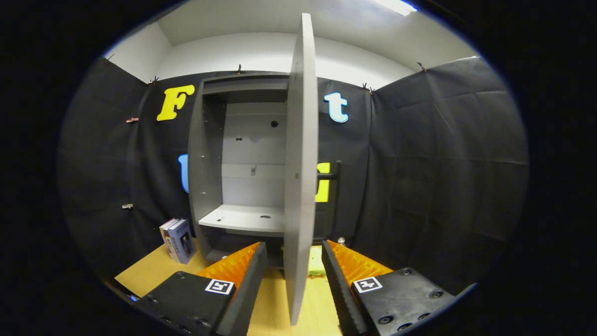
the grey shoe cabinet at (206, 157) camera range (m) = 0.57
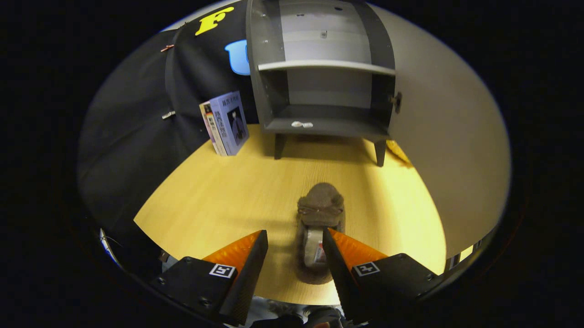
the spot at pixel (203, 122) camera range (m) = 0.76
